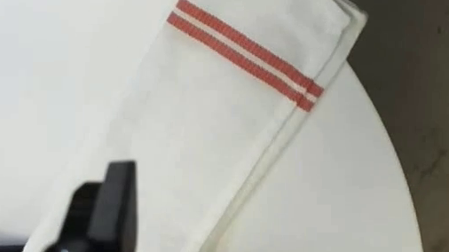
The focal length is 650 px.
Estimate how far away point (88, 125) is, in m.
0.572
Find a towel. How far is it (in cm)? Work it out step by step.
Location: (246, 55)
Endpoints: (124, 94), (255, 183)
Size in the image = √((255 − 124)² + (183 − 94)²) = 158 px
Actual size ≈ 13.7 cm
Depth = focal length × actual size / size in the image = 650 × 13.7 / 158 = 56.4 cm
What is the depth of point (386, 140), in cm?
55.2
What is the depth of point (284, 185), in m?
0.569
